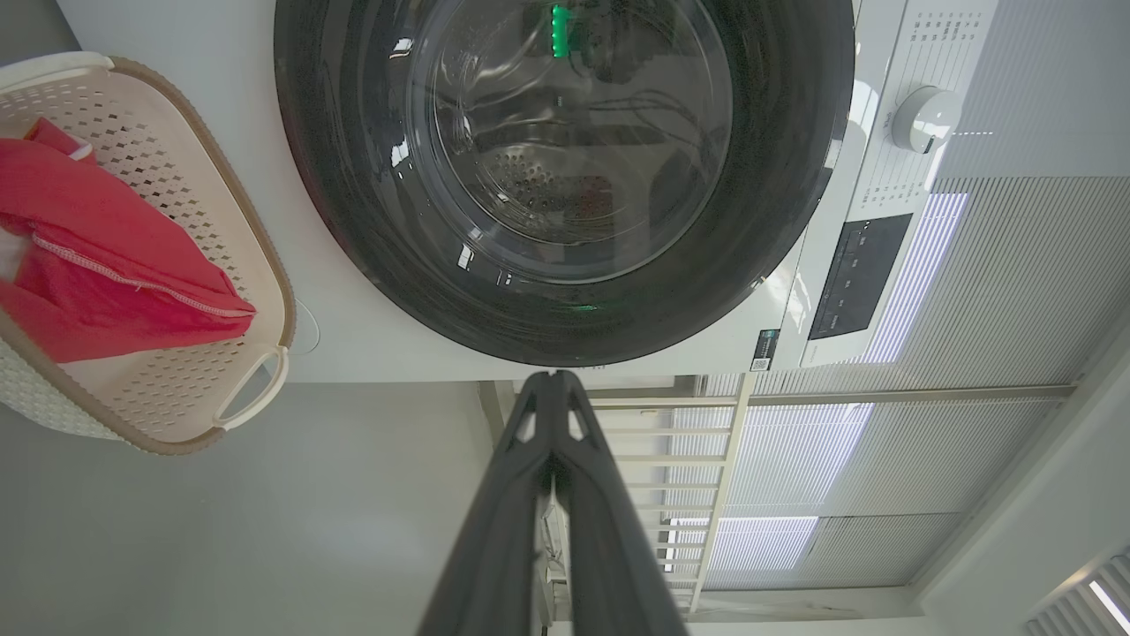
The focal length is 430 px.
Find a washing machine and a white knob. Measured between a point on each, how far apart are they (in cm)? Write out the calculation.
Washing machine: at (562, 184), depth ≈ 47.3 cm
White knob: at (928, 116), depth ≈ 39.2 cm
Offset in the image plane ≈ 34.8 cm
Depth offset = 47.3 - 39.2 = 8.1 cm
Total distance = √(offset in the image plane² + depth offset²) = √(34.8² + 8.1²) = 35.7 cm
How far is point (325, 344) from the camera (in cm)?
56.7
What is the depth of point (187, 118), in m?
0.374
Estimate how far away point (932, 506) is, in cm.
226.9
